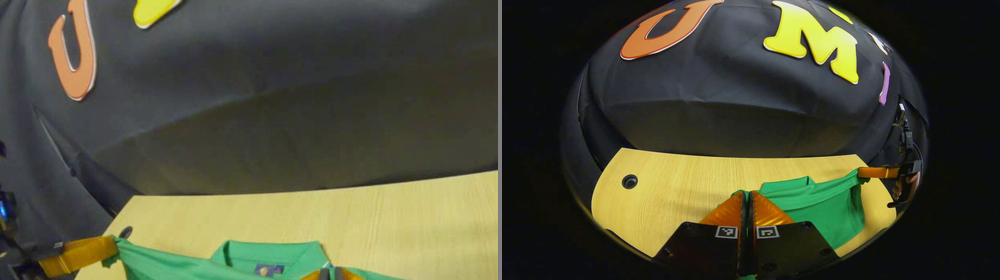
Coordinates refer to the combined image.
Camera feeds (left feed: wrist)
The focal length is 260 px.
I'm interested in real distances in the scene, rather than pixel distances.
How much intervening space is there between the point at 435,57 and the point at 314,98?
13.9 cm

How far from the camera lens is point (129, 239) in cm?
53.1

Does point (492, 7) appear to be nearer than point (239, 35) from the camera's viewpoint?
Yes

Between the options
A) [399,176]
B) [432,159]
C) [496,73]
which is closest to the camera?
[496,73]

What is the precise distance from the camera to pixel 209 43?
0.969 feet

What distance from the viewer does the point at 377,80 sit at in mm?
229

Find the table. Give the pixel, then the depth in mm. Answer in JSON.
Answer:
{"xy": [496, 249], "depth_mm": 141}

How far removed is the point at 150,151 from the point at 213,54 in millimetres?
278

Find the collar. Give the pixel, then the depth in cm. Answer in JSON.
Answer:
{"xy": [271, 258], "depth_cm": 29.2}

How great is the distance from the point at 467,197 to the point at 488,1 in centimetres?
25.5

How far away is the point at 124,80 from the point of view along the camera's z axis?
1.350 ft

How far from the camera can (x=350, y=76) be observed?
9.50 inches

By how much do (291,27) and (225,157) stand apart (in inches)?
9.75

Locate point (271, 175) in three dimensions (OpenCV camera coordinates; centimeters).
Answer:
(3.4, 6.2, 39.6)

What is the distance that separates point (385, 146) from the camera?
0.908 ft

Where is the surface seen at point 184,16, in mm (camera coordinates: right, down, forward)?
(-94, -173, 289)

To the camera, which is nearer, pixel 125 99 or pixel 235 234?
pixel 235 234

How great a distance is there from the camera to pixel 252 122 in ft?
1.116

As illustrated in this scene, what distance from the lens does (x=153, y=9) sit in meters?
0.306
